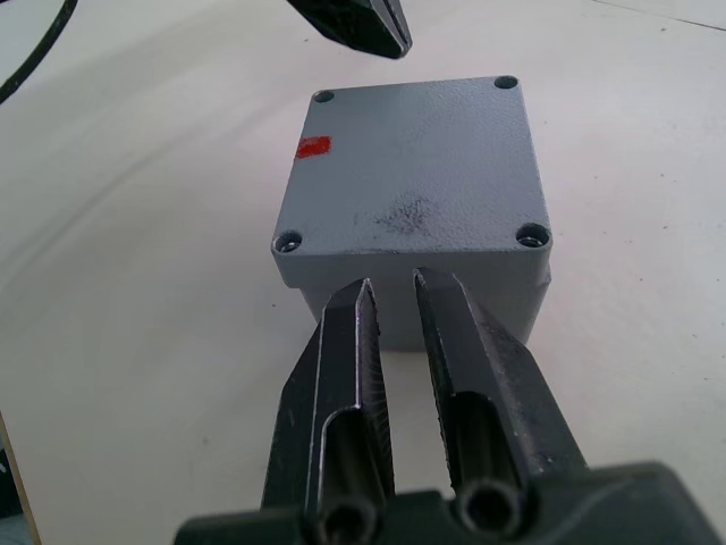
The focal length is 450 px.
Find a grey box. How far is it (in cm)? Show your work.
Location: (414, 175)
Edges: (277, 226), (544, 206)
Apparent span = √((544 - 277)² + (226 - 206)²) = 268 px
True span ≈ 6.5 cm
Depth = focal length · true span / apparent span = 450 · 6.5 / 268 = 10.9 cm
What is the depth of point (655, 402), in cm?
12.7
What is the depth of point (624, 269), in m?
0.155
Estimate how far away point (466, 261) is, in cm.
10.2
